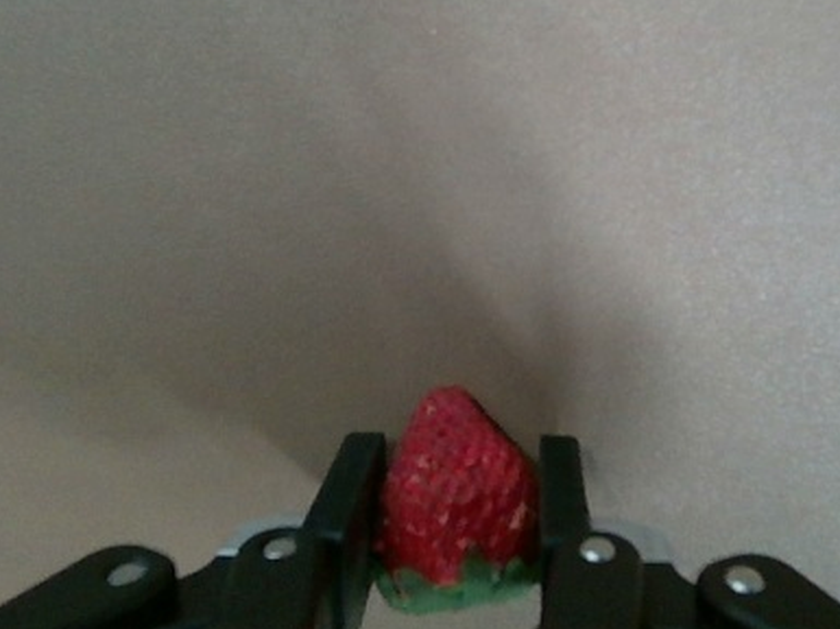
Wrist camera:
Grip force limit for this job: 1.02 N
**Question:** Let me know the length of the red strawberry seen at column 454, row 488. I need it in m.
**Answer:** approx. 0.04 meters

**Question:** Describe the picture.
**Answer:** A black two-fingered gripper holds a red strawberry with a green leafy top above a plain, shadowed beige-grey surface.

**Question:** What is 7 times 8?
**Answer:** 7 times 8 is 56.

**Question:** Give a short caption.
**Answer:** Strawberry held in a black gripper

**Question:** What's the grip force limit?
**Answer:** 1.02 N

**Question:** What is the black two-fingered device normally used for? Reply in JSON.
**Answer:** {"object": "gripper", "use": "grasping and holding objects"}

